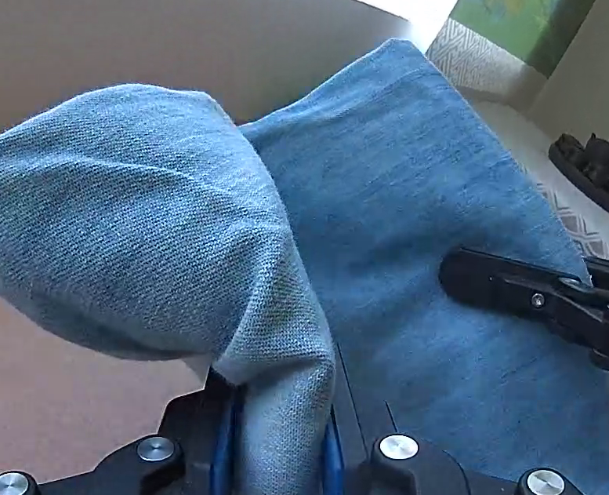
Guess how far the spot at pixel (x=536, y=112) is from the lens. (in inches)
~74.2 inches
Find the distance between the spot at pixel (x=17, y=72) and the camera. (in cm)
~32.4 centimetres
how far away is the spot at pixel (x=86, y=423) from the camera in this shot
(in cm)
~21.5 centimetres
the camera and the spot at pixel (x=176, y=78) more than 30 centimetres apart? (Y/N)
Y
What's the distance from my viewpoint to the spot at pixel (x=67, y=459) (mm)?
~196 millimetres
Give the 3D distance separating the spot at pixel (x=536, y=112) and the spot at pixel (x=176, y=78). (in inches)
~73.6 inches
